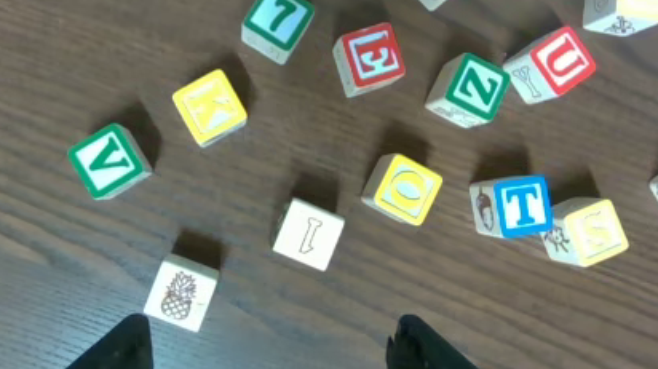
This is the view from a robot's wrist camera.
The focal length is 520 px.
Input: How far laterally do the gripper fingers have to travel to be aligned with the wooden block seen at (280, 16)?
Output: right: 0.3 inches
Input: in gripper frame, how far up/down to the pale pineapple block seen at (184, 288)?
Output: down: 4.1 inches
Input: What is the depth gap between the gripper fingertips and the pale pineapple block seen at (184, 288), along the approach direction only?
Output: 5.5 inches
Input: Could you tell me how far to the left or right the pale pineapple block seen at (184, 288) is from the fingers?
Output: left: 1.7 inches
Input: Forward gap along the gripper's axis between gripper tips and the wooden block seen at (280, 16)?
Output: 8.3 inches
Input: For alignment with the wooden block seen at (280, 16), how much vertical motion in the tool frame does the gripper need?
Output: up: 0.8 inches
